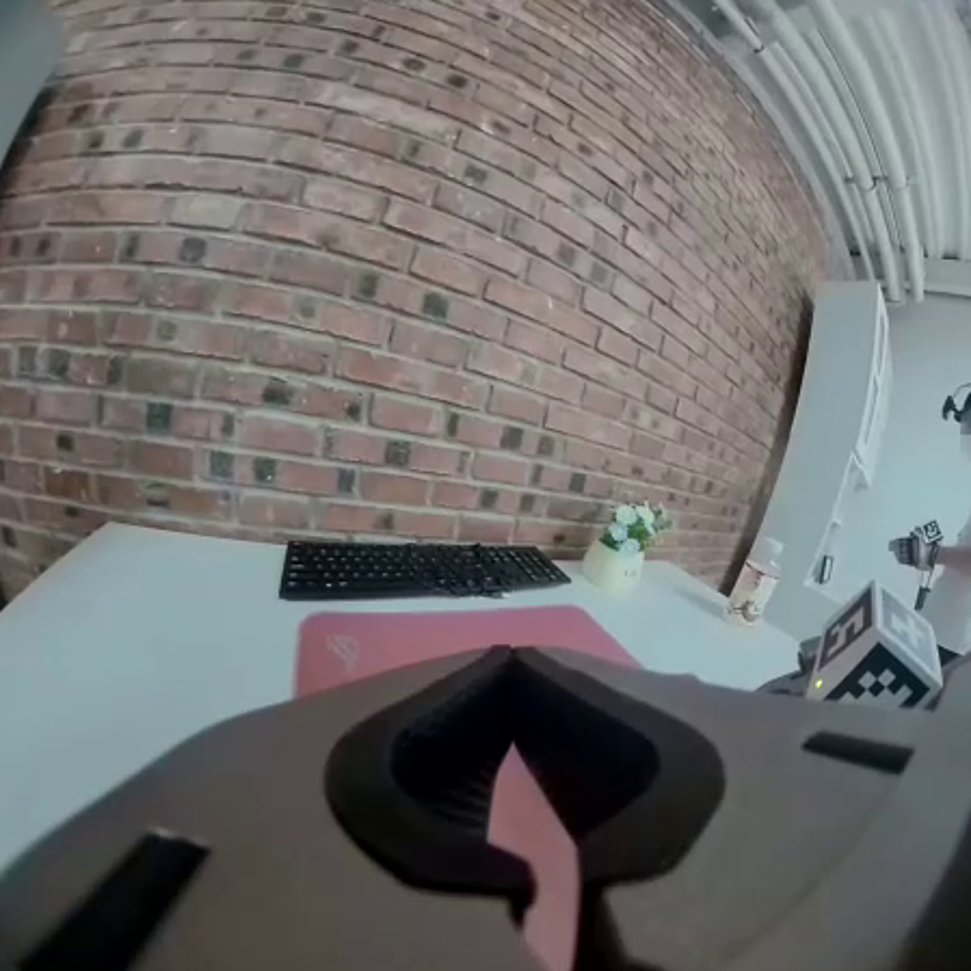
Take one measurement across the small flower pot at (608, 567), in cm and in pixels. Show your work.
True size ≈ 11.2 cm
Edges: (584, 561), (638, 576)
Apparent size = √((638 − 584)² + (576 − 561)²) = 56 px
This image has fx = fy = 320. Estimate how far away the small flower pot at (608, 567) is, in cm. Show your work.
Distance = focal length × true size / apparent size = 320 × 11.2 / 56 = 64.0 cm
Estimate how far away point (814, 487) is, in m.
0.95
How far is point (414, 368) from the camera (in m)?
0.47
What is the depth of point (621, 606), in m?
0.55
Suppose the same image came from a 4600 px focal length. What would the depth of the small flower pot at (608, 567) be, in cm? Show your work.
Distance = focal length × true size / apparent size = 4600 × 11.2 / 56 = 920.0 cm
